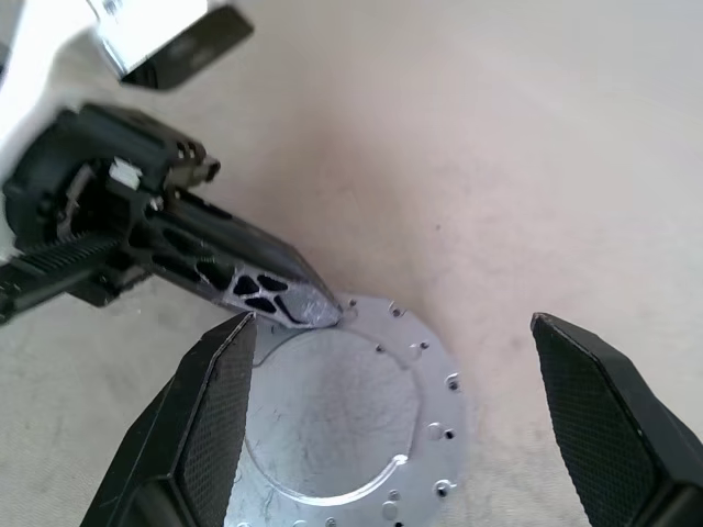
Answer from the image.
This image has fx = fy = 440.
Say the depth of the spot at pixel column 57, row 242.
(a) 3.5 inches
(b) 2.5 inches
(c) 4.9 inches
c
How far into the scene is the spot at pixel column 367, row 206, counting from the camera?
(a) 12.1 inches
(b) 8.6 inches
b
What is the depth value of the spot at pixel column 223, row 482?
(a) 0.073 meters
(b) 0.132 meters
a
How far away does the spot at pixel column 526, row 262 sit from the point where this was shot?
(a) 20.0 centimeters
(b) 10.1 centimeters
a
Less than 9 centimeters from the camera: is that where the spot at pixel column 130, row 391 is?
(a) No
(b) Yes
a
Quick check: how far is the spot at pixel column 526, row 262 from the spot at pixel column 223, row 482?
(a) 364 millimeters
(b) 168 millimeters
b
